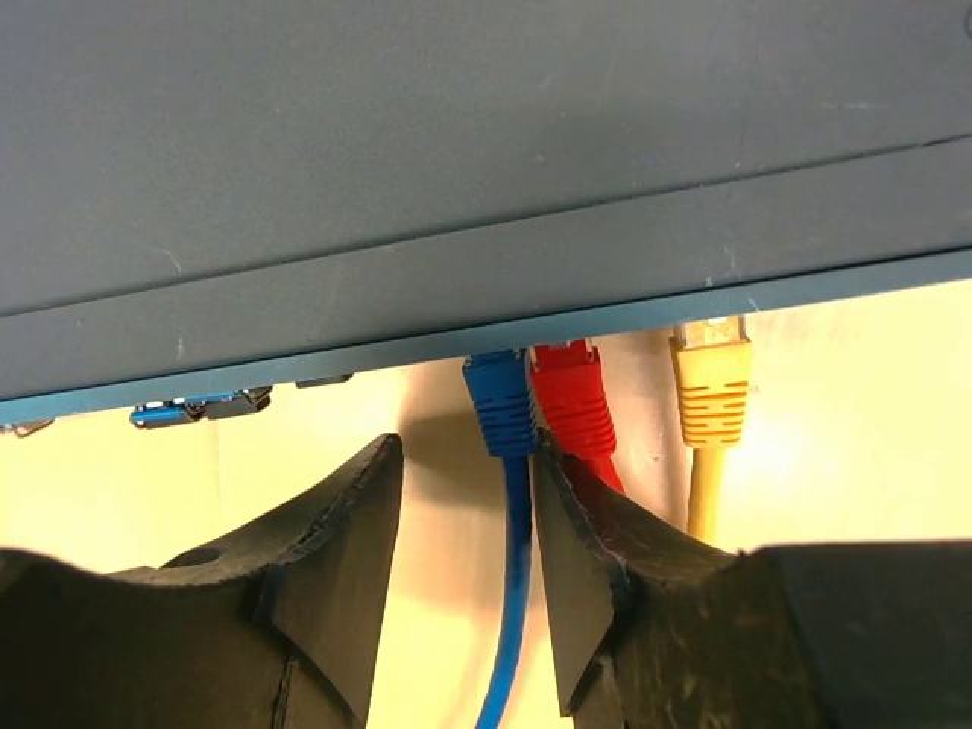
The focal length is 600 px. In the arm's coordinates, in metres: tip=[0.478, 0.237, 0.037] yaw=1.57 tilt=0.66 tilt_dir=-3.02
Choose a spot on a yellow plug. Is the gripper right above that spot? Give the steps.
Yellow plug: at (710, 350)
Where the gripper would land: (468, 445)
Error right in the picture ≈ 0.049 m
Error up in the picture ≈ 0.030 m
Picture right, in the arm's axes = (cos(yaw), sin(yaw)) = (cos(1.57), sin(1.57)) = (0.001, 1.000)
Picture up, in the arm's axes = (-sin(yaw), cos(yaw)) = (-1.000, 0.001)
Move = error right * picture right + error up * picture up = 0.049 * (0.001, 1.000) + 0.030 * (-1.000, 0.001) = (-0.030, 0.049) m
Target = tip + move = (0.478, 0.237) + (-0.030, 0.049) = (0.448, 0.286) m
Distance to move = sqrt((-0.030)^2 + 0.049^2) = 0.057 m
Lined up (within 0.02 m)? 0.057 >= 0.02, so no
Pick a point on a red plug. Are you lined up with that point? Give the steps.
Red plug: at (565, 371)
Where the gripper would land: (468, 445)
Error right in the picture ≈ 0.023 m
Error up in the picture ≈ 0.026 m
Picture right, in the arm's axes = (cos(yaw), sin(yaw)) = (cos(1.57), sin(1.57)) = (0.001, 1.000)
Picture up, in the arm's axes = (-sin(yaw), cos(yaw)) = (-1.000, 0.001)
Move = error right * picture right + error up * picture up = 0.023 * (0.001, 1.000) + 0.026 * (-1.000, 0.001) = (-0.026, 0.023) m
Target = tip + move = (0.478, 0.237) + (-0.026, 0.023) = (0.452, 0.260) m
Distance to move = sqrt((-0.026)^2 + 0.023^2) = 0.035 m
Lined up (within 0.02 m)? 0.035 >= 0.02, so no
